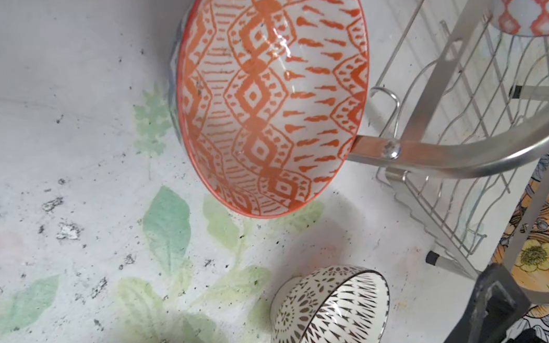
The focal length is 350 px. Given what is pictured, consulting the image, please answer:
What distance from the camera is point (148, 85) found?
183 millimetres

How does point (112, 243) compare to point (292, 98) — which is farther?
point (292, 98)

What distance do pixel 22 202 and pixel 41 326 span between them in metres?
0.065

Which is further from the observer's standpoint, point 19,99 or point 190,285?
point 190,285

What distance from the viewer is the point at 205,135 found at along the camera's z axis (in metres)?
0.192

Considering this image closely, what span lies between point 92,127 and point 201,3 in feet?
0.261

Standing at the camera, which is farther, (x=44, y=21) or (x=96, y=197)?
(x=96, y=197)

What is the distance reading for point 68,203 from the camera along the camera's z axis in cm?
16.7

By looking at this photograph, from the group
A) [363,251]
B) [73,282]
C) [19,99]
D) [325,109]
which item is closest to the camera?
[19,99]

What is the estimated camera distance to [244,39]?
202 mm

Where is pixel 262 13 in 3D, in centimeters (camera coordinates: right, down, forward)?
(-0.8, -7.8, 19.9)

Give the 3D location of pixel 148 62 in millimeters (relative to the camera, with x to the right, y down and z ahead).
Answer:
(-65, -51, 181)

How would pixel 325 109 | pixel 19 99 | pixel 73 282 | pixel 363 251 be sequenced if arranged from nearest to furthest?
pixel 19 99, pixel 73 282, pixel 325 109, pixel 363 251

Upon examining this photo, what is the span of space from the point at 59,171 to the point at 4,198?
0.025 metres

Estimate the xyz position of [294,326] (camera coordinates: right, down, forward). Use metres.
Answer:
(0.012, 0.097, 0.229)

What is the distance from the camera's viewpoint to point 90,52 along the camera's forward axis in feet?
0.532

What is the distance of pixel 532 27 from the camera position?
25.0 centimetres

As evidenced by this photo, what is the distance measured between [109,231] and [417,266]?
39.1 cm

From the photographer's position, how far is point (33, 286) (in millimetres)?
163

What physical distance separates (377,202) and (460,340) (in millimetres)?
143

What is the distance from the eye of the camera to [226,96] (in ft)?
0.673

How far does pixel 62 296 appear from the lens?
0.172 m

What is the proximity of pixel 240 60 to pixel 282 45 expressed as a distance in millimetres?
26
